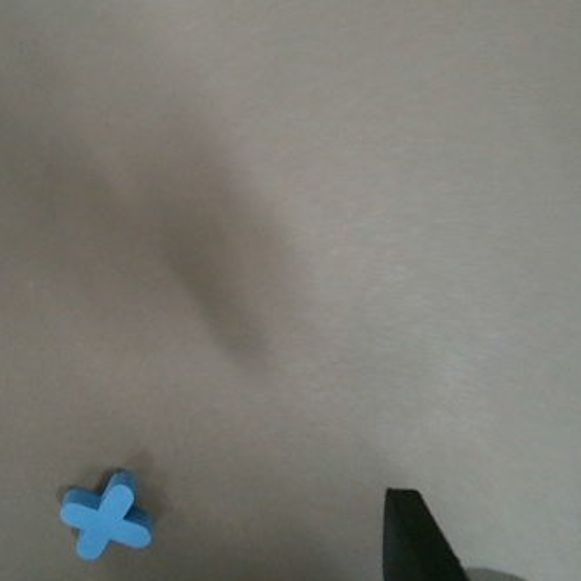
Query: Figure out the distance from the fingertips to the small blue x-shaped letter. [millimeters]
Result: 54
